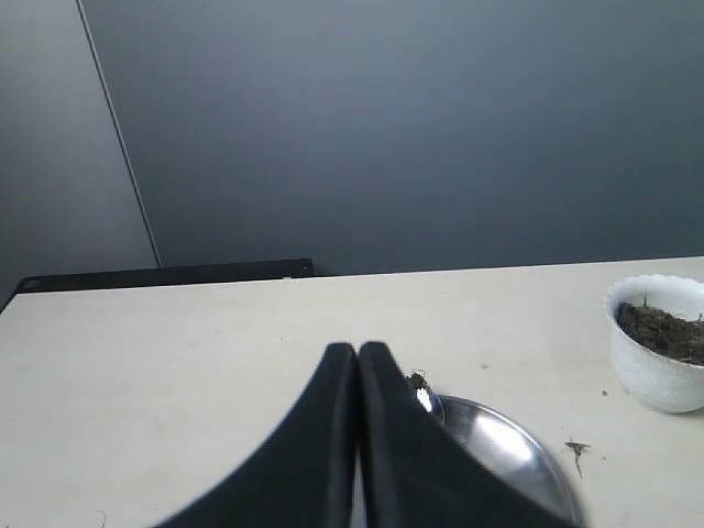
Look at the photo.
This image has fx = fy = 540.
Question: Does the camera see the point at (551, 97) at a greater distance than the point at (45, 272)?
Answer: No.

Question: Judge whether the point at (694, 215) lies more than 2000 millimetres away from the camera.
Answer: No.

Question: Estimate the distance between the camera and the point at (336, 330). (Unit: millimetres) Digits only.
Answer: 609

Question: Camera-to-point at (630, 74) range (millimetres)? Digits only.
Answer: 866

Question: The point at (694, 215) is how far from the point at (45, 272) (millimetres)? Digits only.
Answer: 1250

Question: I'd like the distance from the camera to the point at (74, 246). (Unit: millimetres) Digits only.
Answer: 1063

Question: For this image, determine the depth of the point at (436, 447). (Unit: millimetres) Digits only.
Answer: 76

